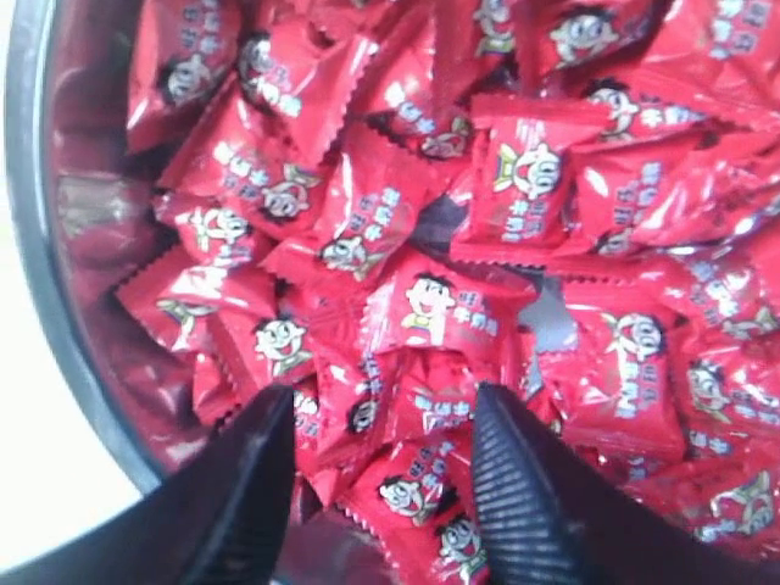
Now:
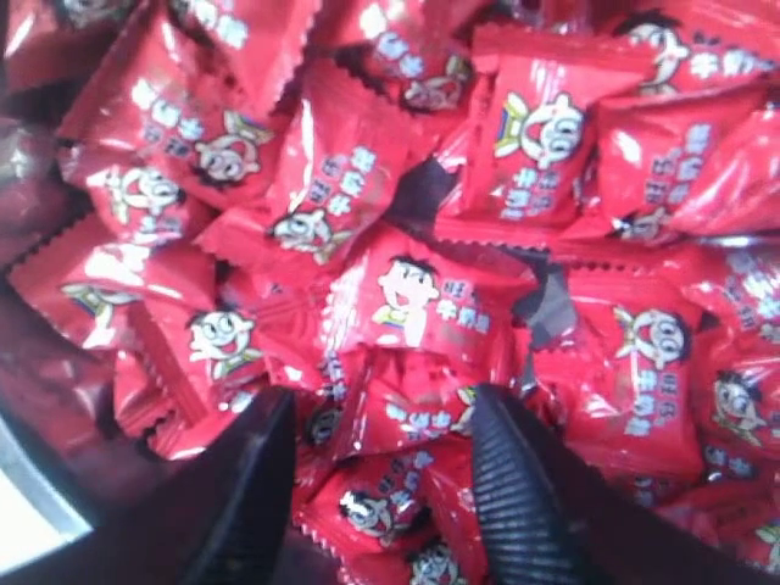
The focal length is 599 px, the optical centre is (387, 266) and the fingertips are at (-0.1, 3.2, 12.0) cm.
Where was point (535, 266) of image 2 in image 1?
[535, 281]
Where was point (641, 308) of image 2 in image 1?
[624, 313]
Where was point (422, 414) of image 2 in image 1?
[445, 404]
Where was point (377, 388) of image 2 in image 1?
[407, 382]
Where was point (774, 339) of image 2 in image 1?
[736, 335]
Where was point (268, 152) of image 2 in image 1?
[316, 194]
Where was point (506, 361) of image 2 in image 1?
[514, 360]
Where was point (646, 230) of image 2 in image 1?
[619, 247]
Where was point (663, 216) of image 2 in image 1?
[631, 234]
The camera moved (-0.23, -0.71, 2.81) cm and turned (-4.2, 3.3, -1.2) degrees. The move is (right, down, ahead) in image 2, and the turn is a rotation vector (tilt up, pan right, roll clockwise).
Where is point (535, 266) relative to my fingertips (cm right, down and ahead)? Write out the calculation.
In image 1: (535, 281)
Lens distortion: small
With the camera's turn undone = (535, 281) rotated by (4.2, -3.3, 1.2) degrees = (499, 240)
Parallax in x = 499 - 535 = -36 px
Pixels from centre = 499 - 387 = 112 px
Depth = (focal length · move right - pixels from centre · move ahead) / parallax = (599 · (-0.23) - 112 · 2.81) / (-36) = (-137.77 - 314.72) / (-36) = -452.49 / (-36) = 12.6 cm
Right of the camera = (x - centre x) · depth / focal length = (535 - 387) · 12.6 / 599 = 3.1 cm
Down from the camera = (y - centre y) · depth / focal length = (266 - 266) · 12.6 / 599 = 0.0 cm
Offset = (right, down, depth) - fingertips = (3.1, 0.0, 12.6) - (-0.1, 3.2, 12.0) = (3.2, -3.2, 0.6) cm
Is that point where the fingertips would close? no
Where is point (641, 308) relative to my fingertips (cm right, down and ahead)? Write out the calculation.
In image 1: (624, 313)
Lens distortion: small
With the camera's turn undone = (624, 313) rotated by (4.2, -3.3, 1.2) degrees = (584, 273)
Parallax in x = 584 - 641 = -57 px
Pixels from centre = 584 - 387 = 197 px
Depth = (focal length · move right - pixels from centre · move ahead) / parallax = (599 · (-0.23) - 197 · 2.81) / (-57) = (-137.77 - 553.57) / (-57) = -691.34 / (-57) = 12.1 cm
Right of the camera = (x - centre x) · depth / focal length = (641 - 387) · 12.1 / 599 = 5.1 cm
Down from the camera = (y - centre y) · depth / focal length = (308 - 266) · 12.1 / 599 = 0.8 cm
Offset = (right, down, depth) - fingertips = (5.1, 0.8, 12.1) - (-0.1, 3.2, 12.0) = (5.2, -2.4, 0.1) cm
Is that point where the fingertips would close? no
